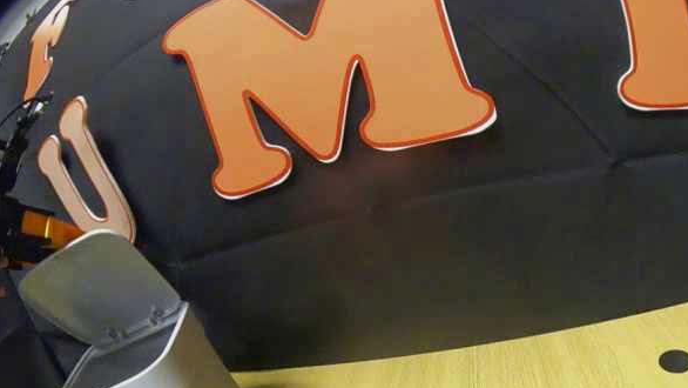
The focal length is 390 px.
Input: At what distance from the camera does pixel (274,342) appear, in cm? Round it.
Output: 63 centimetres.
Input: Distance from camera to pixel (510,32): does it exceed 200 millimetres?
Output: Yes.
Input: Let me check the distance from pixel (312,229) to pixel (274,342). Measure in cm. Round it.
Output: 28 centimetres.
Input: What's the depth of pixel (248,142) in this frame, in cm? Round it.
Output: 47 centimetres.
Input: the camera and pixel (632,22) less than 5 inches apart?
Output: No.
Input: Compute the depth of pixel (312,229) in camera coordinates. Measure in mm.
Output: 509 millimetres.
